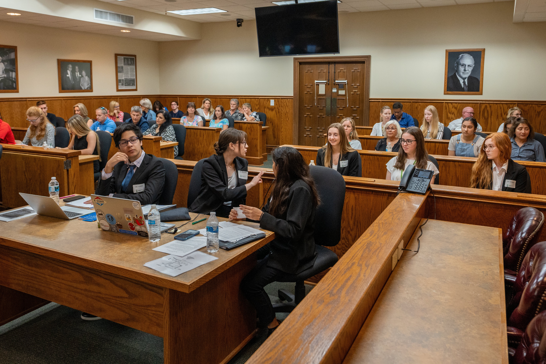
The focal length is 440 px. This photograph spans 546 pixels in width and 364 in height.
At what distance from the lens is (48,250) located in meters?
2.06

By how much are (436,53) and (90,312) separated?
7.97m

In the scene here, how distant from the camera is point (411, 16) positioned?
331 inches

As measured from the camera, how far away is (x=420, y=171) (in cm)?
291

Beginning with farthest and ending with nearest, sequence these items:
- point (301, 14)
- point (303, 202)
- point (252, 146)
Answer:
point (252, 146), point (301, 14), point (303, 202)

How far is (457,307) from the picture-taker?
165 cm

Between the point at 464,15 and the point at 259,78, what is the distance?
438cm

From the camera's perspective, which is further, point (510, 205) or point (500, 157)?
point (500, 157)

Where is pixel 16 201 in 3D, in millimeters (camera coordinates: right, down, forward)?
(-2704, 203, 4625)

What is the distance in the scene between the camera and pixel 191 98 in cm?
1103

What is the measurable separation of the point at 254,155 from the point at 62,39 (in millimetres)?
4644

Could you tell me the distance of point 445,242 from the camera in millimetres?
2350

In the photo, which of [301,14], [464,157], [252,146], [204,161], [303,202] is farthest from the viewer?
[252,146]

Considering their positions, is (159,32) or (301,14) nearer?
(301,14)

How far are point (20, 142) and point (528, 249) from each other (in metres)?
6.14

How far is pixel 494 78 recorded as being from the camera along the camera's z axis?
802 cm

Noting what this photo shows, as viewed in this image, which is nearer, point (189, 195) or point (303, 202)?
point (303, 202)

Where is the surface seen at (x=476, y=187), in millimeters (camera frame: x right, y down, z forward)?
(1659, 47, 3570)

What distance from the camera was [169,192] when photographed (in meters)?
3.09

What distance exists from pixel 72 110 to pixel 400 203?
8.60 meters

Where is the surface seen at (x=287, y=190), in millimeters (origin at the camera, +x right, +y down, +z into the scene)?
(81, 46, 2447)

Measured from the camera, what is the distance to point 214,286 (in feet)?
6.98

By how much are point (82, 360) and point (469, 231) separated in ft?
7.46
